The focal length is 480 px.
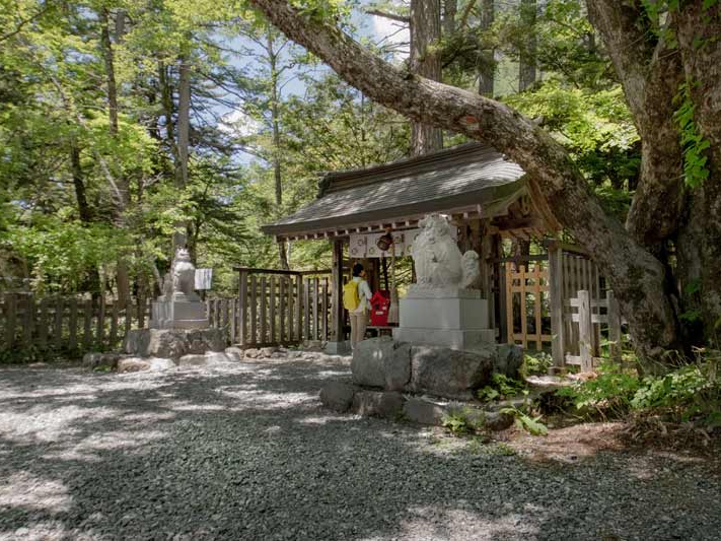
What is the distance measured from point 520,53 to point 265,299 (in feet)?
28.1

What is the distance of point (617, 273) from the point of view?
451 centimetres

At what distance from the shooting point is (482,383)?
4706mm

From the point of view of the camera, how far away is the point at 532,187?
8.07 m

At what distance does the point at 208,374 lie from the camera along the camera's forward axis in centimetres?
814

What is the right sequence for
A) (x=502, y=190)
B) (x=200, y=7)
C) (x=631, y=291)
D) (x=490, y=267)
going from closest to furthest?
(x=631, y=291) → (x=502, y=190) → (x=490, y=267) → (x=200, y=7)

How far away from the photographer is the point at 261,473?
10.8ft

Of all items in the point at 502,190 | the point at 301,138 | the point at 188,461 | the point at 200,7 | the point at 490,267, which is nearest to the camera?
the point at 188,461

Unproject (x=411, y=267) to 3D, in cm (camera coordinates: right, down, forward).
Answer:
(157, -10, 1483)

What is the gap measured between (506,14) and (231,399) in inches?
485

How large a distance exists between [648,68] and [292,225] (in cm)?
709

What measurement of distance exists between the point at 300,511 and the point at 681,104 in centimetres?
477

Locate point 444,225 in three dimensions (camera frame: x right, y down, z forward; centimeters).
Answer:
(97, -51, 551)

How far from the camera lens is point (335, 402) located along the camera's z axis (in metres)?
5.30

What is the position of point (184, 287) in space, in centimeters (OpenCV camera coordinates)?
(-354, 34, 974)

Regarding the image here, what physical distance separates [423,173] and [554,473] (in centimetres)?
795

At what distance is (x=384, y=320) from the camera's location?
405 inches

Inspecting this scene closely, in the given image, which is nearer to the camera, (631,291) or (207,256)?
(631,291)

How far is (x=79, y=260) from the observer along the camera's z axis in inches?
418

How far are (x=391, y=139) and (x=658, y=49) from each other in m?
11.3

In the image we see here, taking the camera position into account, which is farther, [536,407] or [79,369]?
[79,369]

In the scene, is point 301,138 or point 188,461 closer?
point 188,461

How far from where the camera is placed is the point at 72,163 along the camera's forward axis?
48.3ft
